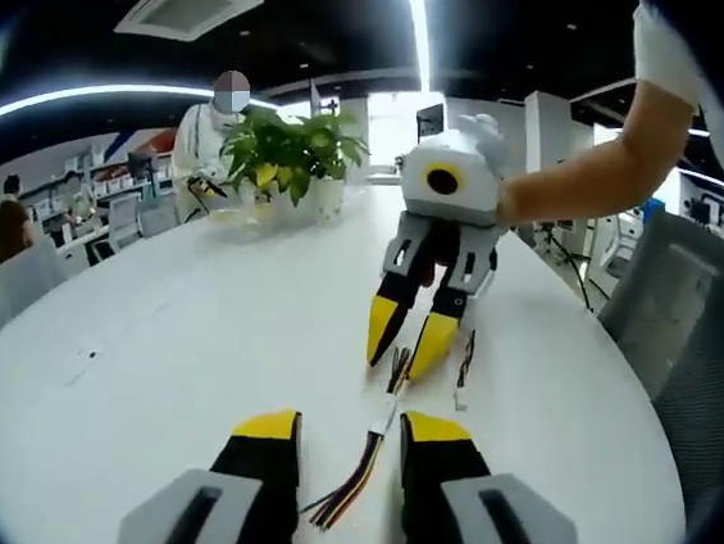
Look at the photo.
direct distance the tabletop at 177,316–point 376,389 (meters) = 0.261
point 304,104 to point 545,255 straight line (meters) = 5.265
3D dist point 173,391 to point 354,128 (meters) = 0.680
point 277,380 to point 383,190 straight line (meters) = 1.336
the tabletop at 177,316 distance from lens (meters) = 0.279
